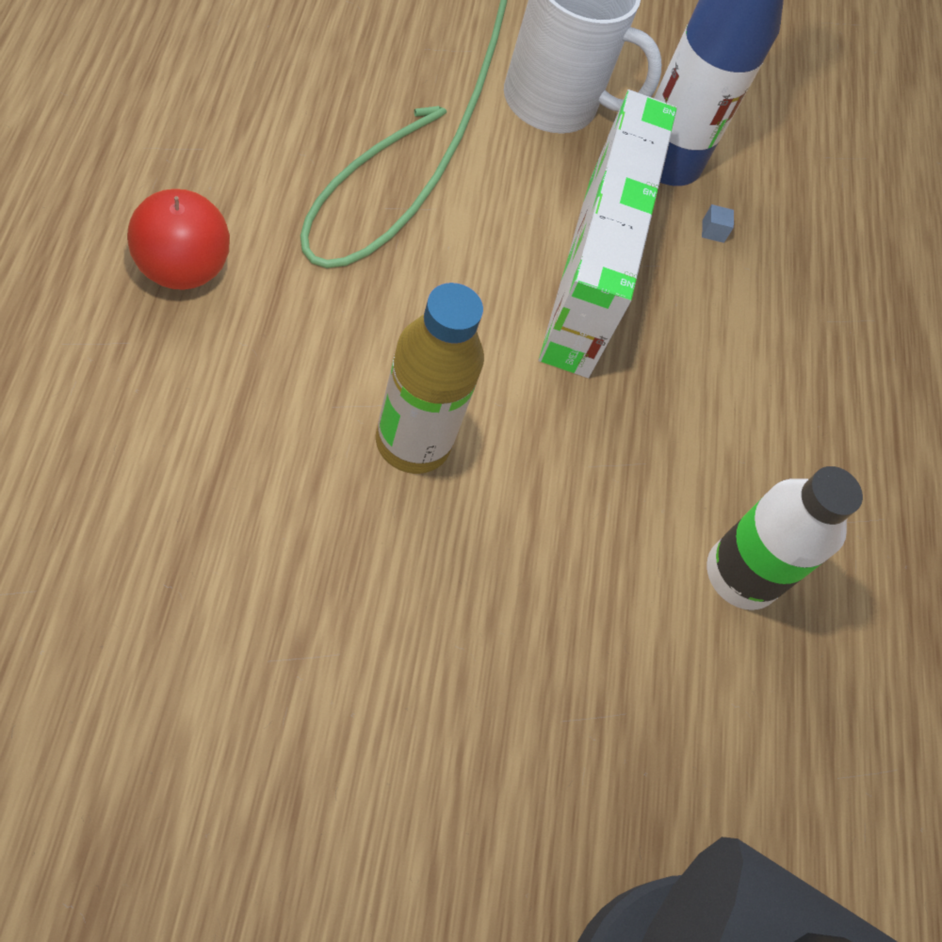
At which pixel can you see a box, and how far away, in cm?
[609, 235], 67.5 cm

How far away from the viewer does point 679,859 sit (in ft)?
1.949

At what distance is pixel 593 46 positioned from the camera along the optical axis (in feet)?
2.509

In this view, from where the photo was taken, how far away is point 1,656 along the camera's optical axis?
57.2 cm

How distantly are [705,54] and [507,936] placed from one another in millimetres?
581

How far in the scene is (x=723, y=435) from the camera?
0.735m

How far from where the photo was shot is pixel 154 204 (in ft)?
2.162

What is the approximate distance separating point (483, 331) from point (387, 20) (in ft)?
1.005

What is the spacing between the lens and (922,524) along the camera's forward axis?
734mm

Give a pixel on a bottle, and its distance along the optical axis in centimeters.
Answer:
(431,381), 58.1 centimeters

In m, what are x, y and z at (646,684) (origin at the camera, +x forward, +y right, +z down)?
(0.638, 0.106, 0.129)

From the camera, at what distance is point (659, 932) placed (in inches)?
19.00

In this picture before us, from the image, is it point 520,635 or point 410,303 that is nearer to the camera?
point 520,635

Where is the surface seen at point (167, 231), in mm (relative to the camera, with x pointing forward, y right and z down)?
(653, -188, -148)

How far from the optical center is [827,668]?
2.191 feet

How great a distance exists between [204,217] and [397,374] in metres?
0.176

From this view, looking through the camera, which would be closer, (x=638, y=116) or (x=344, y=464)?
(x=344, y=464)

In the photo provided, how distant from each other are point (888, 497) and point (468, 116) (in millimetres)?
424

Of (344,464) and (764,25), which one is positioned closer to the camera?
(344,464)
